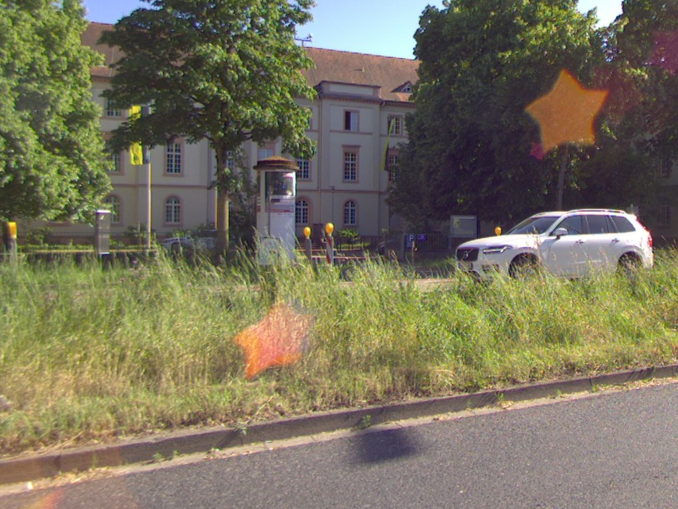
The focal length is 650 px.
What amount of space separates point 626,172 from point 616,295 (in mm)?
37542

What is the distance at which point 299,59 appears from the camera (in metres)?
24.0

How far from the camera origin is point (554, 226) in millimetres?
13572

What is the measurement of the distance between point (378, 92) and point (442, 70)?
25935 millimetres

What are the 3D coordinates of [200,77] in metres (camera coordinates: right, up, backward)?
(-4.05, 5.11, -20.20)

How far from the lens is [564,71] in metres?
28.5

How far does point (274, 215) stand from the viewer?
24.6 meters

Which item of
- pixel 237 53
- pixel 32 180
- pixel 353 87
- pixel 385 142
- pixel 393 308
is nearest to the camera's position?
pixel 393 308

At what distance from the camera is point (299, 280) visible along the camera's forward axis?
6359 mm

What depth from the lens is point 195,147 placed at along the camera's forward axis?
54.8m

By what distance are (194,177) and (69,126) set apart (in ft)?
40.8

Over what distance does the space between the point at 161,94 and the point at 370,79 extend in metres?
42.5

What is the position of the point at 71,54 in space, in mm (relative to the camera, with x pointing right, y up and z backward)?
(-15965, 11750, -42453)

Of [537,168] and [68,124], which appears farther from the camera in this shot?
[68,124]

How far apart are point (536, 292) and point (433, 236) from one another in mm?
25742

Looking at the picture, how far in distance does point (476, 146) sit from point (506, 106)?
19.0ft

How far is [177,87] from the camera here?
23241 millimetres

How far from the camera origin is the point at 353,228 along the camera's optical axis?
182ft

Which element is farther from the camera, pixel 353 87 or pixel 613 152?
pixel 353 87

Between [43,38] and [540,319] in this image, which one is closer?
[540,319]

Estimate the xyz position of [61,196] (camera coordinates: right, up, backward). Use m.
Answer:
(-14.44, 3.07, -37.66)

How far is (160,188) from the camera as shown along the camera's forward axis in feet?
178

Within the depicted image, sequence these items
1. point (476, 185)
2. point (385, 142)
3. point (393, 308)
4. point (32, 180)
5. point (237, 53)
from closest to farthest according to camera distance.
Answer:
point (393, 308) < point (237, 53) < point (476, 185) < point (32, 180) < point (385, 142)
